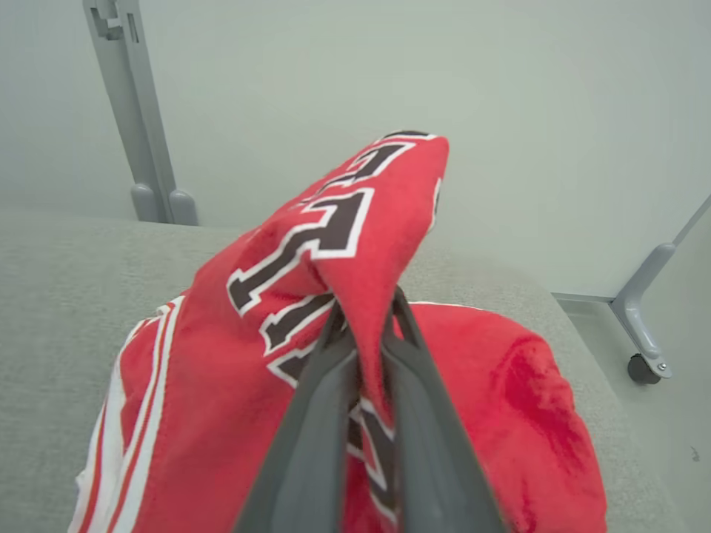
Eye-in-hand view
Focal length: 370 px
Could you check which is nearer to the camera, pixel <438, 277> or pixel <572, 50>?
Pixel <438, 277>
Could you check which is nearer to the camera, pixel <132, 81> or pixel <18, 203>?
Pixel <132, 81>
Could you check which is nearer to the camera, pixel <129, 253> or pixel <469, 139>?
Pixel <129, 253>
